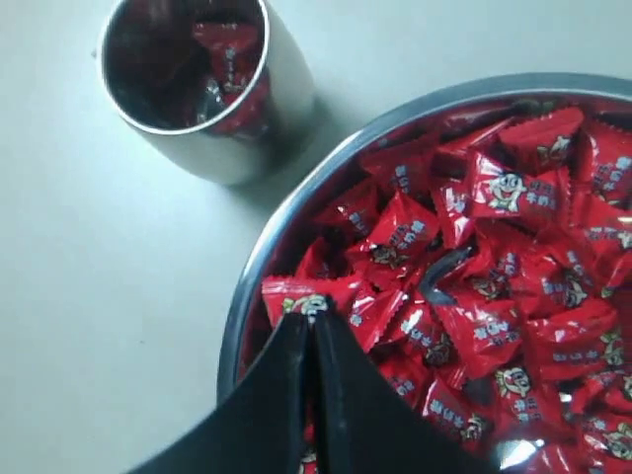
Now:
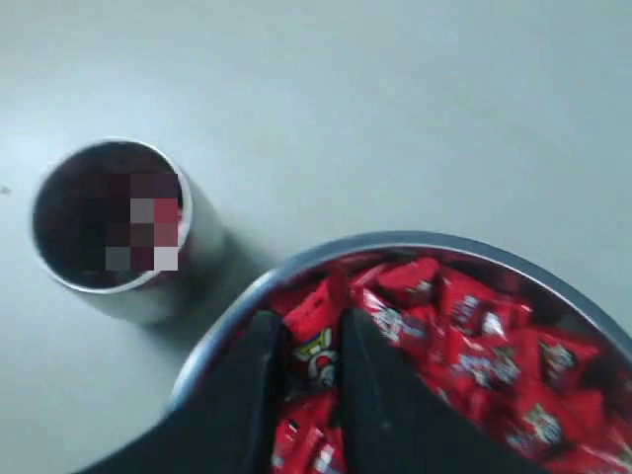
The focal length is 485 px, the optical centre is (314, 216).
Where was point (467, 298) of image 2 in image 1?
[619, 160]
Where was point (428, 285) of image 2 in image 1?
[567, 143]
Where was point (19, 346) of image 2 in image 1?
[111, 208]
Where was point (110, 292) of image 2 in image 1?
[179, 133]
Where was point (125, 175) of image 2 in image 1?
[198, 12]
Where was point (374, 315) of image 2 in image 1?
[490, 179]
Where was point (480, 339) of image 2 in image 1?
out of view
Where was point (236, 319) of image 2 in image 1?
[323, 180]
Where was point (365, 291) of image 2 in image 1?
[480, 152]
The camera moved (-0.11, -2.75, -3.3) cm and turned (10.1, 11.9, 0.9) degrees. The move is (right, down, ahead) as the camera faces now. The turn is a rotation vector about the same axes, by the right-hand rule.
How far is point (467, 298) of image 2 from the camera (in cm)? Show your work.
Match in image 1: (619, 160)
Lens distortion: small
Corrected for the turn = (619, 160) rotated by (-10.1, -11.9, -0.9) degrees = (492, 244)
Disparity in y = 244 − 298 = -54 px
Pixels from centre = 244 − 216 = 28 px
Depth = (focal length × move down − pixels from centre × move ahead) ÷ disparity = (485 × (-2.75) − 28 × (-3.3)) ÷ (-54) = (-1333.75 − (-92.4)) ÷ (-54) = -1241.35 ÷ (-54) = 23.0 cm
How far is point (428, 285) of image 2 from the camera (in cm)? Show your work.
Match in image 1: (567, 143)
Lens distortion: small
Corrected for the turn = (567, 143) rotated by (-10.1, -11.9, -0.9) degrees = (447, 229)
Disparity in y = 229 − 285 = -56 px
Pixels from centre = 229 − 216 = 13 px
Depth = (focal length × move down − pixels from centre × move ahead) ÷ disparity = (485 × (-2.75) − 13 × (-3.3)) ÷ (-56) = (-1333.75 − (-42.9)) ÷ (-56) = -1290.85 ÷ (-56) = 23.1 cm
